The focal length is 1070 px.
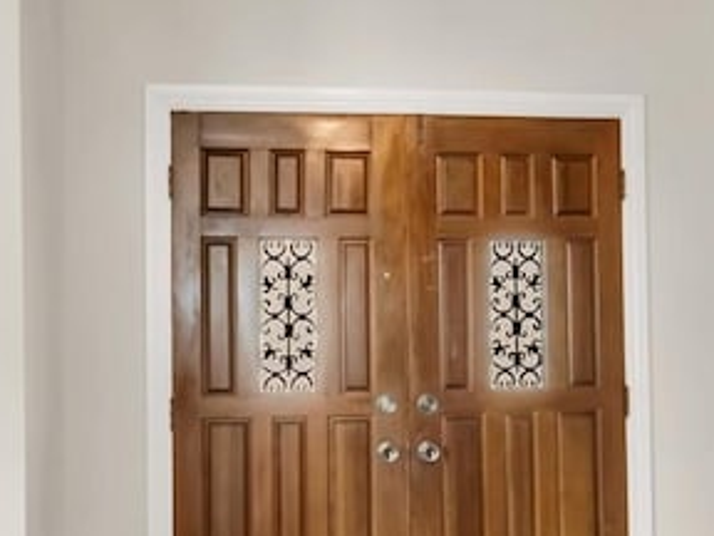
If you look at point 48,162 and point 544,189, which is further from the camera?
point 544,189

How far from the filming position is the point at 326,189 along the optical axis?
3.69m

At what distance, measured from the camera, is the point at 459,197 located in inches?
147

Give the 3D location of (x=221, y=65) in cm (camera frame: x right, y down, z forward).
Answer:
(-44, -67, 365)

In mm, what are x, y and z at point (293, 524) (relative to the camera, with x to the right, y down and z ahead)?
(-211, 861, 3578)

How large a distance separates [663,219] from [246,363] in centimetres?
155

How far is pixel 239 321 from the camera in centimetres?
362

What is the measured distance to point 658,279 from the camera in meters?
3.77

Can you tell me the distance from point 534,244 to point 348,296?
0.68m

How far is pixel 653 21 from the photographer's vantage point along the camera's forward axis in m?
3.85

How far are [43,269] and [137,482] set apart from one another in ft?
2.74

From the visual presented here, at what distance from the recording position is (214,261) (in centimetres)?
363

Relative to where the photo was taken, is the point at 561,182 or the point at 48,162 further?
the point at 561,182

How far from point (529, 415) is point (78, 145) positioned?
176cm

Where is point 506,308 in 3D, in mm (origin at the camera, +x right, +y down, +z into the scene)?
(525, 144, 3725)

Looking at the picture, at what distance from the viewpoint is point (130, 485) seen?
11.5ft

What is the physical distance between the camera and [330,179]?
3.70 meters

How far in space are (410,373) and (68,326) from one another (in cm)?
113

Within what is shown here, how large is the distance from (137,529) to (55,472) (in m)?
0.39

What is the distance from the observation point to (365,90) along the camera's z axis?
3.69 m
